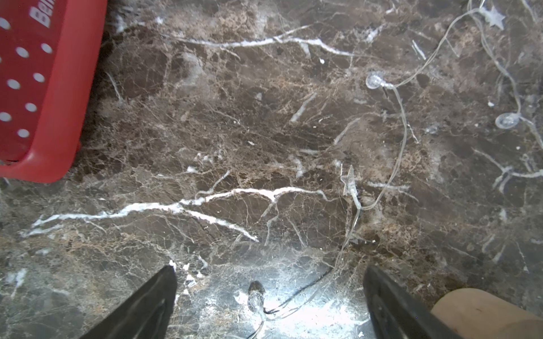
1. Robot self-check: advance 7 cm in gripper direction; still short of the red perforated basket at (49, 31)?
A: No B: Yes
B: Yes
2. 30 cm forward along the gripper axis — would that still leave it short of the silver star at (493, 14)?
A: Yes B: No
B: No
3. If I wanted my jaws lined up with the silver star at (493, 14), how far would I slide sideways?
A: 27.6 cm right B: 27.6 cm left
A: 27.6 cm right
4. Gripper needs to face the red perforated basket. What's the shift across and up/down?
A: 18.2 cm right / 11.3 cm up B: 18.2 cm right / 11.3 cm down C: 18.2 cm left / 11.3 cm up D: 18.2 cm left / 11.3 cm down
C: 18.2 cm left / 11.3 cm up
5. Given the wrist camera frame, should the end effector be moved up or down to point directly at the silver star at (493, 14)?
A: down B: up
B: up
